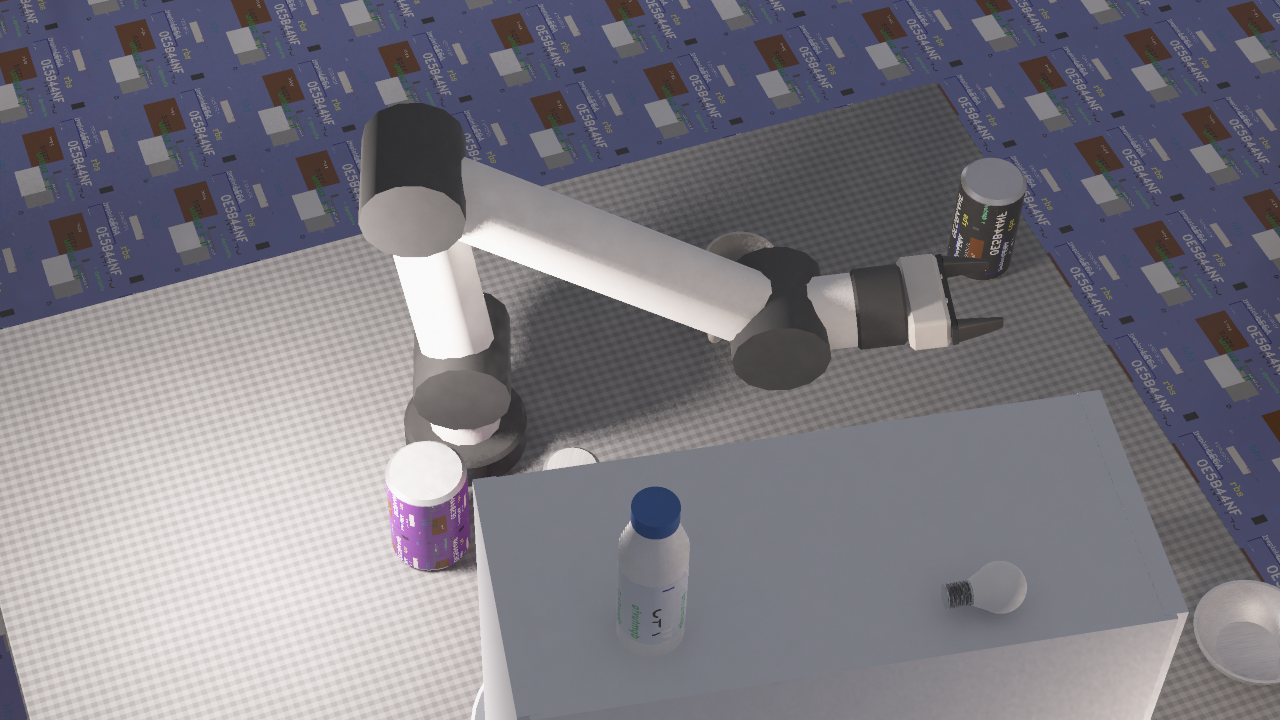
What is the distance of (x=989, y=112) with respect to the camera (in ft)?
12.184

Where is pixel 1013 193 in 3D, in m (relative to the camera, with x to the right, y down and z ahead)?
(0.372, -0.166, 2.409)

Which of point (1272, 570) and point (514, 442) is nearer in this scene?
point (514, 442)

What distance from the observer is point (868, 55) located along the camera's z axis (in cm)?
378.8

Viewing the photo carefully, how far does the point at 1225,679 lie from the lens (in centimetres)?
219.9

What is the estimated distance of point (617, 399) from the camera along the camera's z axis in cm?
238.8

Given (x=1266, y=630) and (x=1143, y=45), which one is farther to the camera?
(x=1143, y=45)

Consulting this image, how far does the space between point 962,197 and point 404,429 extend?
0.603 metres

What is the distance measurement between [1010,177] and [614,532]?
958 millimetres

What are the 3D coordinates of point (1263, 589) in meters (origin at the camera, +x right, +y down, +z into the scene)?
(0.574, 0.211, 2.227)

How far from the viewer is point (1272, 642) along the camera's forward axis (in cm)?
222.0

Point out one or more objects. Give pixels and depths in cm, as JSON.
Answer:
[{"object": "can", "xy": [987, 215], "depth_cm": 241.5}, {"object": "bowl", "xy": [1241, 630], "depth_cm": 222.8}]

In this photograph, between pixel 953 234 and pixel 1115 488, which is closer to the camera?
pixel 1115 488

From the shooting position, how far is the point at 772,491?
162.2 centimetres

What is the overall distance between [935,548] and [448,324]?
2.279 feet

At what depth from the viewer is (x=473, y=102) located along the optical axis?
370.3cm

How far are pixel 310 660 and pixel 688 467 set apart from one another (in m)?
0.678

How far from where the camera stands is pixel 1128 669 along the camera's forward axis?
1604mm
